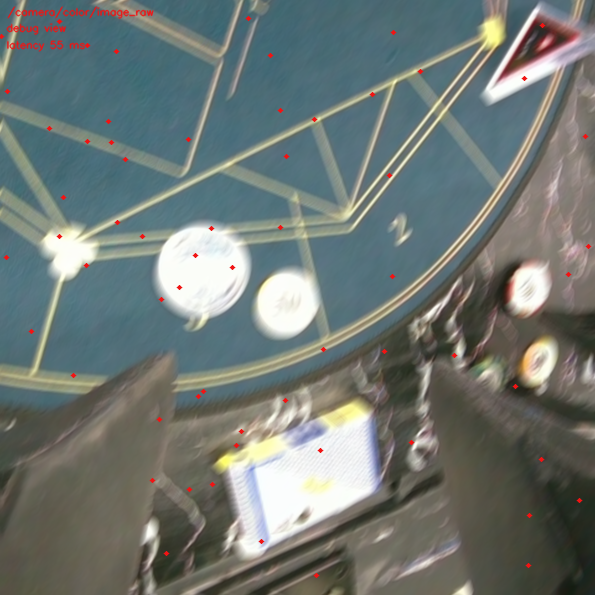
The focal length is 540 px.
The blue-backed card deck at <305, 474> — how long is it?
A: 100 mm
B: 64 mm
A
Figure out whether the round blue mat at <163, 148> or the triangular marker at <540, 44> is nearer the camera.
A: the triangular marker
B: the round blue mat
B
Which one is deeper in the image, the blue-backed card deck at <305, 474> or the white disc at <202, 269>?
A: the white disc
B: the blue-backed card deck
B
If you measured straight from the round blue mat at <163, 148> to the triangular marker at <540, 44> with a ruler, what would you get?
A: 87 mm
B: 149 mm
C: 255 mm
C
